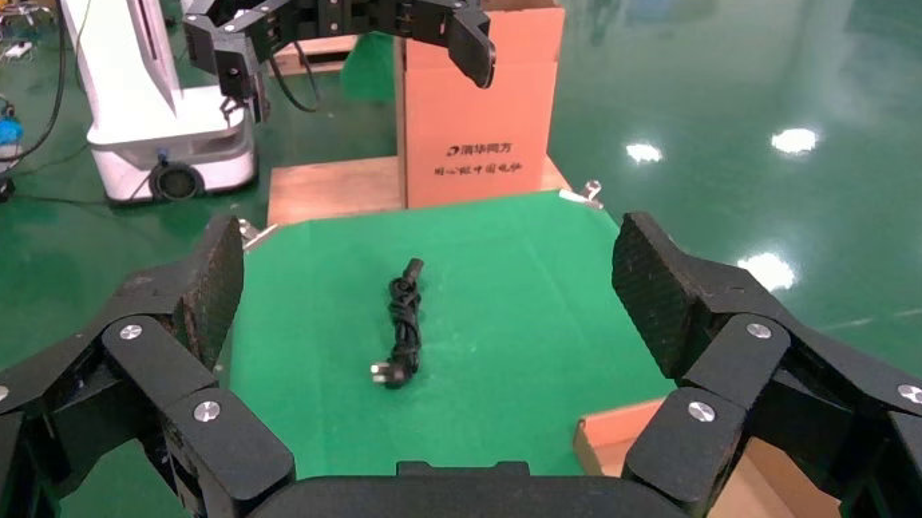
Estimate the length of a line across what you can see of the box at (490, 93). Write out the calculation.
Physical span ≈ 42.4 cm
Edge pixels: (399, 93), (553, 93)
Span in the image = 553 − 399 = 154 px
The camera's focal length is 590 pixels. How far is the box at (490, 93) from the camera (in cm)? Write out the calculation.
Depth = focal length × physical span ÷ span in the image = 590 × 42.4 ÷ 154 = 162.4 cm
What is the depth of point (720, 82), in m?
2.81
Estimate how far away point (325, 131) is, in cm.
276.6
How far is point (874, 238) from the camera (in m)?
1.86
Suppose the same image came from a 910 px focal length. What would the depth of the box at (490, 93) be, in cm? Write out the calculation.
Depth = focal length × physical span ÷ span in the image = 910 × 42.4 ÷ 154 = 250.5 cm
